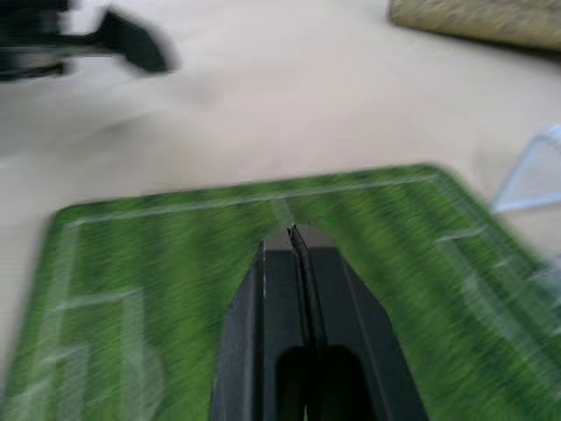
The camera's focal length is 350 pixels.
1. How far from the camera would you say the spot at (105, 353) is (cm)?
12.4 centimetres
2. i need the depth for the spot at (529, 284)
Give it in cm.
15.0 centimetres
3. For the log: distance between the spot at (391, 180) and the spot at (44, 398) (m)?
0.185 metres
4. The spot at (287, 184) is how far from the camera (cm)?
19.7 centimetres
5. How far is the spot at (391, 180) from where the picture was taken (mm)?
200 millimetres
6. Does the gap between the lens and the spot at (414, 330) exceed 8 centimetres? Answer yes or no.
yes
